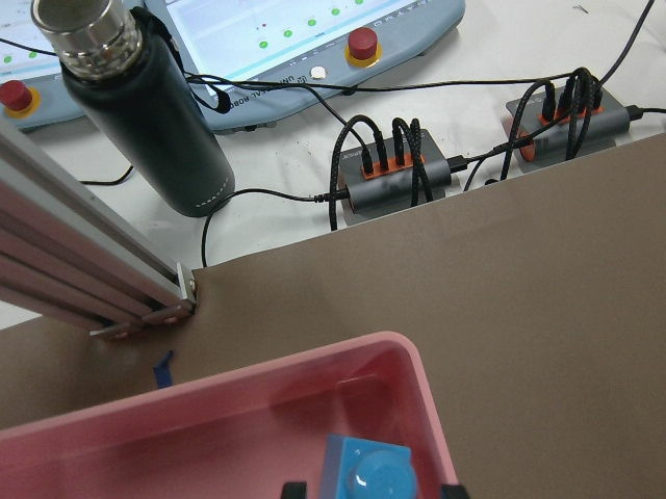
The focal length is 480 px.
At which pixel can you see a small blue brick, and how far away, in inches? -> x=372, y=473, 5.9 inches
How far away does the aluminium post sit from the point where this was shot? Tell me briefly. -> 9.1 inches, roughly.
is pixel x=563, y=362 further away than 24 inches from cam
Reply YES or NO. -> NO
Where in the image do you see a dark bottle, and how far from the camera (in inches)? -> x=136, y=103, 12.4 inches
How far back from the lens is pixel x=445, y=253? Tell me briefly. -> Around 13.2 inches.
